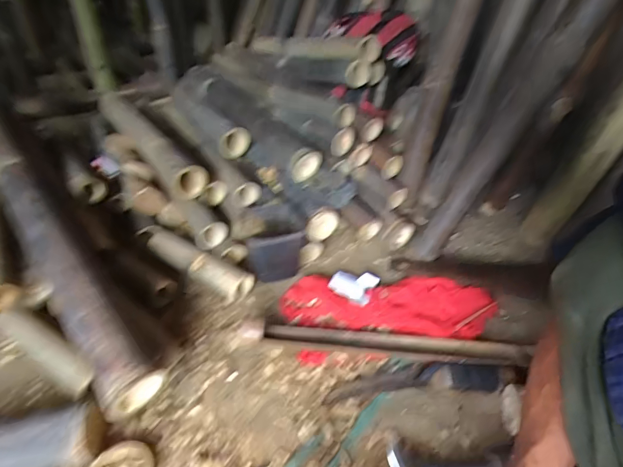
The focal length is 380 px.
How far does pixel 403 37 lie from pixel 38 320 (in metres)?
1.034

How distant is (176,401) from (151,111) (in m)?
1.011

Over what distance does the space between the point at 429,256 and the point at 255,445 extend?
0.488m

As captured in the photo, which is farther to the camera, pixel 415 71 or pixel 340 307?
pixel 415 71

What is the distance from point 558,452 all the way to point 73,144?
1074 mm

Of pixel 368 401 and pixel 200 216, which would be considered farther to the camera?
pixel 200 216

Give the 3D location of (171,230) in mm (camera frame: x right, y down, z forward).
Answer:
(-304, -6, 830)

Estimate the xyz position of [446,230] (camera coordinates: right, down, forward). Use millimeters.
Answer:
(266, -7, 754)

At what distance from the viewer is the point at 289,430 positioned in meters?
0.551

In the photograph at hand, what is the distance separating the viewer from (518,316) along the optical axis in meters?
0.711

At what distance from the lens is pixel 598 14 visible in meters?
0.587

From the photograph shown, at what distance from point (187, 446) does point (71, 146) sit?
2.497ft

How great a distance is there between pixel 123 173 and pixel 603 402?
2.950ft

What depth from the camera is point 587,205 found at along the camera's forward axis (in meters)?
0.808

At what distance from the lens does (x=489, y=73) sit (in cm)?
74.4

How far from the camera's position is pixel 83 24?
128.5 cm

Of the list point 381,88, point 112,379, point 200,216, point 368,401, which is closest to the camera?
point 112,379

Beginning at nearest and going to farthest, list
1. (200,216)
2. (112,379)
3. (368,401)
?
(112,379) → (368,401) → (200,216)

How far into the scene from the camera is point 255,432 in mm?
546

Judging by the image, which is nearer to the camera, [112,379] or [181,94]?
[112,379]

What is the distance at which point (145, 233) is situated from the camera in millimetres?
805

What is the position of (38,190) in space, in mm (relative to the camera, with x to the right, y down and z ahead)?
(-503, -79, 704)

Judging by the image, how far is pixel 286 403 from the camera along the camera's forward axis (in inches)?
23.00
